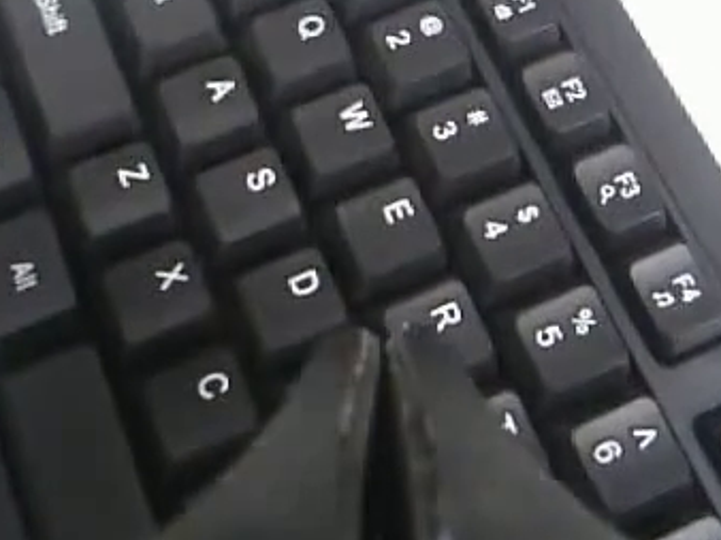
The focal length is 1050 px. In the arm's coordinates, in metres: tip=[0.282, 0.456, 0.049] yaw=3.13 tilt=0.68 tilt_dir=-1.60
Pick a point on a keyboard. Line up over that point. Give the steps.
Keyboard: at (318, 84)
Going straight down, the gripper lands at: (364, 477)
Gap right in the image ≈ -0.010 m
Gap up in the image ≈ 0.065 m
Image right, in the arm's axes = (cos(yaw), sin(yaw)) = (cos(3.13), sin(3.13)) = (-1.000, 0.012)
Image up, in the arm's axes = (-sin(yaw), cos(yaw)) = (-0.012, -1.000)
Move = gap right × image right + gap up × image up = -0.010 × (-1.000, 0.012) + 0.065 × (-0.012, -1.000) = (0.009, -0.065) m
Target = tip + move = (0.282, 0.456) + (0.009, -0.065) = (0.291, 0.391) m
Distance to move = √(0.009² + (-0.065)²) = 0.066 m
Already lined up (within 0.02 m)? 0.066 ≥ 0.02, so no
